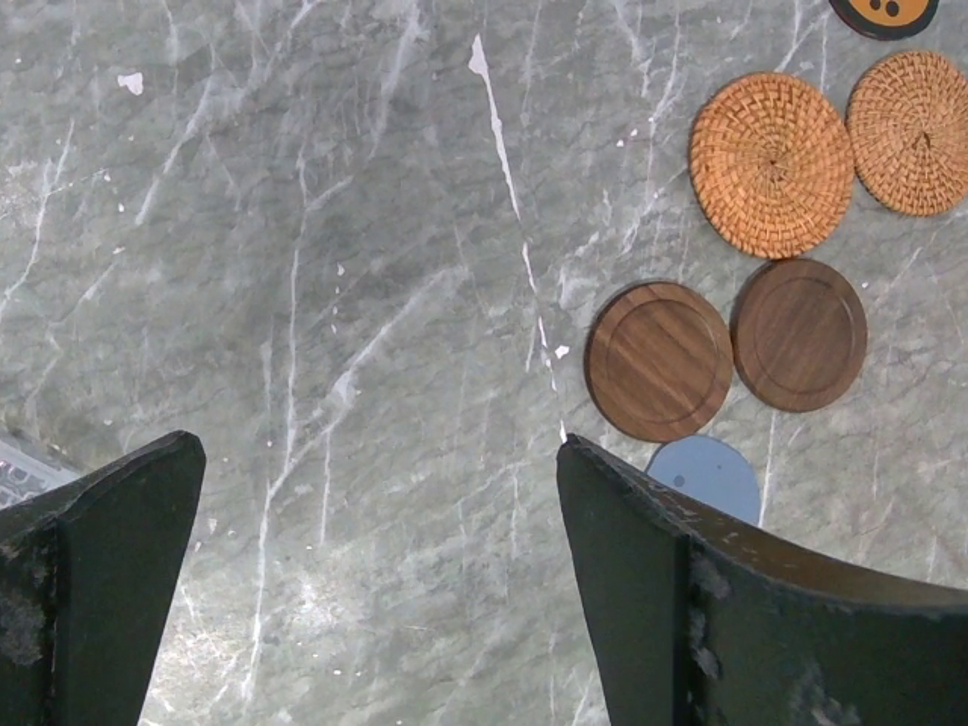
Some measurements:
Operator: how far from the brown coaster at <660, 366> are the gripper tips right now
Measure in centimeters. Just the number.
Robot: 26.3
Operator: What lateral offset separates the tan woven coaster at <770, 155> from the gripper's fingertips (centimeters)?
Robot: right by 21.8
